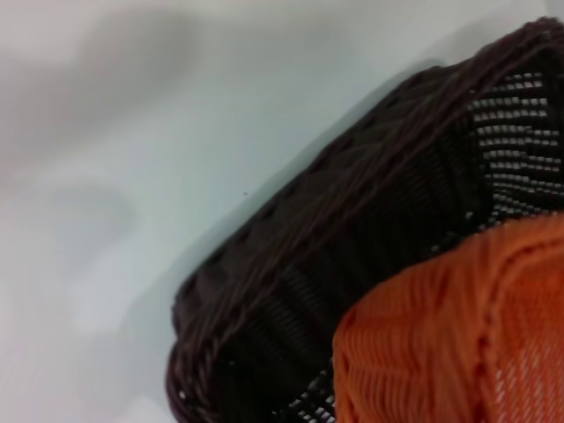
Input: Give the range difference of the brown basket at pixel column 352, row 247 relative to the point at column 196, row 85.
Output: 7.5 centimeters
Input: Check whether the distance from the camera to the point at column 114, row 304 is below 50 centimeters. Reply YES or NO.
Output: YES
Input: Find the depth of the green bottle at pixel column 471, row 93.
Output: no green bottle in this image
